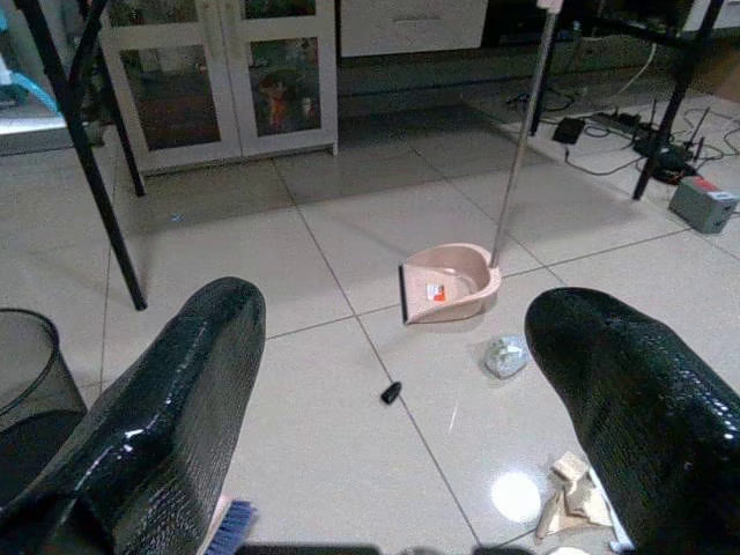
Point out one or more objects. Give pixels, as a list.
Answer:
- black mesh bin [29, 383]

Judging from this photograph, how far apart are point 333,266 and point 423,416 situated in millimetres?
480

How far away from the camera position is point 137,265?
3.939ft

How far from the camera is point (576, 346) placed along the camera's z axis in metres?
0.09

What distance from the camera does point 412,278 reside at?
3.791ft

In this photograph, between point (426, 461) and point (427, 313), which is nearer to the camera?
point (426, 461)

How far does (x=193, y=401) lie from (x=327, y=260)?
1154mm

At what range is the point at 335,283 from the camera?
1.14 m

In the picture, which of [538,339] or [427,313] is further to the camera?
[427,313]

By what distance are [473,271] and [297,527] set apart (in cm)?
68.4

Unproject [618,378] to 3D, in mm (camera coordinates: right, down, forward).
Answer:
(39, 17, 73)

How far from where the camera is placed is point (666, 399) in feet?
0.21

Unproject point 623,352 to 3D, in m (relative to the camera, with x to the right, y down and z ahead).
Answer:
(0.040, 0.013, 0.073)

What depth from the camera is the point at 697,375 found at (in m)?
0.07

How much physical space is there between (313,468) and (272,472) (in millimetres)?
69

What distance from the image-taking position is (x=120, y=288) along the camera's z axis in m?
1.12

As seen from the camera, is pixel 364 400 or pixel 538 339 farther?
pixel 364 400

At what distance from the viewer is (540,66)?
2.636ft
